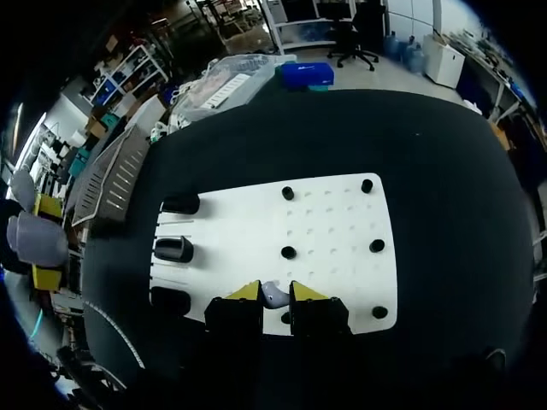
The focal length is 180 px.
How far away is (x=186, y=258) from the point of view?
171 millimetres

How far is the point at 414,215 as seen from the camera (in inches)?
5.87

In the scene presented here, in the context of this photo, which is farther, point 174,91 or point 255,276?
point 174,91

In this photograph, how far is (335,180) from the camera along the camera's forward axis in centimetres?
17.9

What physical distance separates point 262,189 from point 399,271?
0.548 feet

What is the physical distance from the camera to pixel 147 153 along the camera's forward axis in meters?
0.345

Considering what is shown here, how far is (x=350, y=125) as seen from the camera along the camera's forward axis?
0.687 feet

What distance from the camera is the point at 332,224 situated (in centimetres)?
16.5

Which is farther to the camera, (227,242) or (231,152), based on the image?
(231,152)

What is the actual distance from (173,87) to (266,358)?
3.536 meters

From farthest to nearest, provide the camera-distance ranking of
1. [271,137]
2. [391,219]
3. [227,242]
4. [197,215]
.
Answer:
1. [271,137]
2. [197,215]
3. [227,242]
4. [391,219]

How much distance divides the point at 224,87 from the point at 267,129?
0.515 meters

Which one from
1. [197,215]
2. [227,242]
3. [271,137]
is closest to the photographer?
[227,242]

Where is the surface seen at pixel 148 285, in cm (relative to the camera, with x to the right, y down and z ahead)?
(-19.5, 10.8, 20.5)

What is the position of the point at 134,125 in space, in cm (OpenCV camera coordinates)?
(-33.4, -20.8, 28.5)

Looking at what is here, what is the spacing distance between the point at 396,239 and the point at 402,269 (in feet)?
0.100

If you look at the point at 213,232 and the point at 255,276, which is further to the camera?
the point at 213,232

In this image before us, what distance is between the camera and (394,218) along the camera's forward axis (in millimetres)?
155

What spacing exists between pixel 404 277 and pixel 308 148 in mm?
183

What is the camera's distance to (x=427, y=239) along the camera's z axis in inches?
5.37

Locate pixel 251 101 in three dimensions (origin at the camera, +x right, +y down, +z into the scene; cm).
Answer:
(-8.5, -37.7, 51.0)

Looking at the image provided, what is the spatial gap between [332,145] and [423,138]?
0.142 meters

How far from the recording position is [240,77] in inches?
21.56
